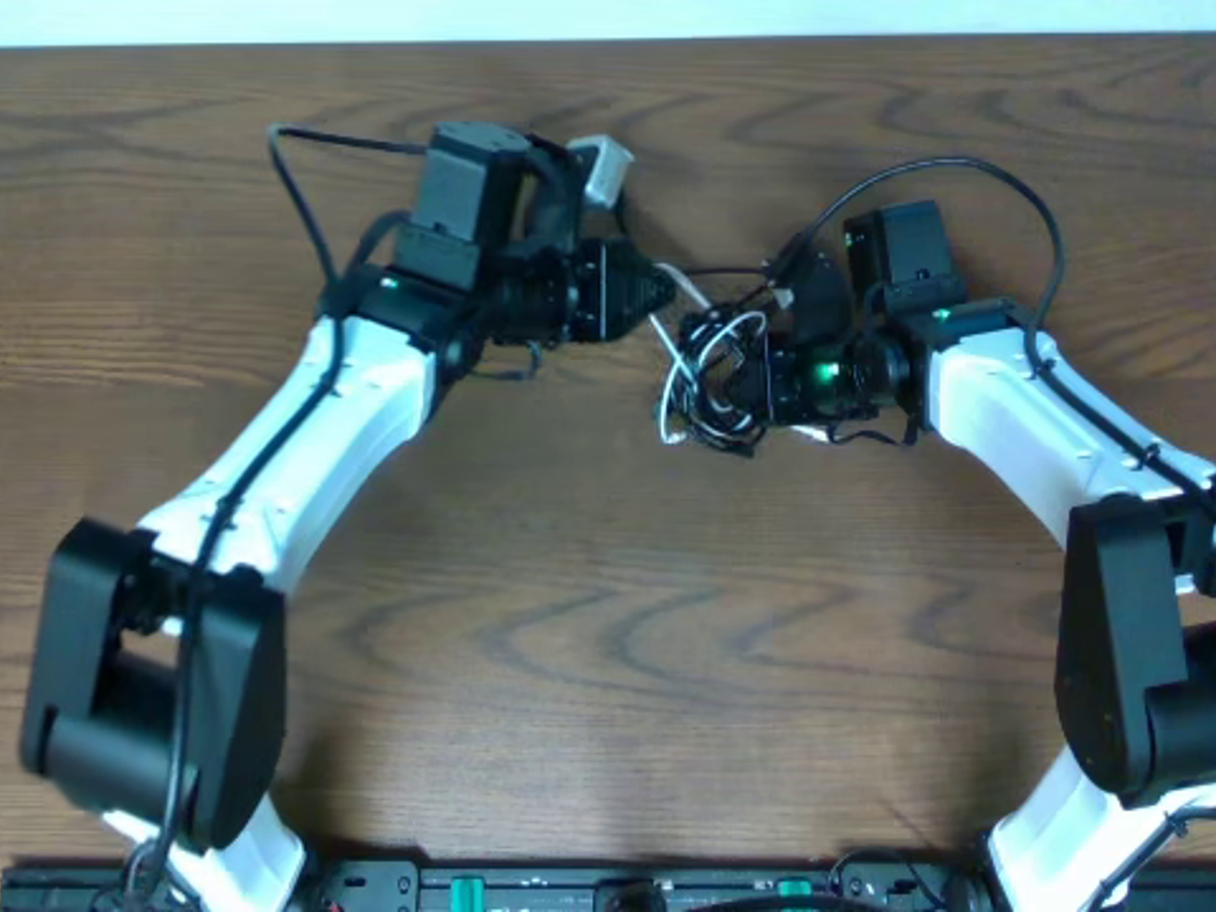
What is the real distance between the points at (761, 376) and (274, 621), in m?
0.535
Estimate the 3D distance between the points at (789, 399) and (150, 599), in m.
0.479
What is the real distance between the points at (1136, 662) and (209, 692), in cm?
36.8
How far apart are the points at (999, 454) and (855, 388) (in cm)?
18.5
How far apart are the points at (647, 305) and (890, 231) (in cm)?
16.1
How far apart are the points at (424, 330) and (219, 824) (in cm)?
25.6
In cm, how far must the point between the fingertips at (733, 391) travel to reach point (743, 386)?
1.0
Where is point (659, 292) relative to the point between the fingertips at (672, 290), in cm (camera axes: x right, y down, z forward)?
-1.0, 0.3, -1.0
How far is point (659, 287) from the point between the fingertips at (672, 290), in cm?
1.4
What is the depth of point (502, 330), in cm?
70.3
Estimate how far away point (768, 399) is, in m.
0.803
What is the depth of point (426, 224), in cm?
63.8
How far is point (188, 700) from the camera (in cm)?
45.2
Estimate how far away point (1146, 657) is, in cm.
46.4
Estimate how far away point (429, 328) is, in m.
0.593
